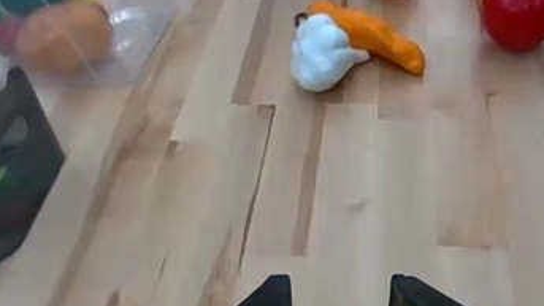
What's the camera depth reading for point (538, 275), in inches? A rough figure will do.
12 inches

What depth would a depth sensor at the camera report for point (140, 57), in inches? A rough figure will do.
21 inches

Can you tell how far point (15, 157) is from the camera, in inches? A rough figure will do.
15 inches

Could you estimate how far point (148, 5) is from the camera, in inches? A rough figure will do.
21 inches

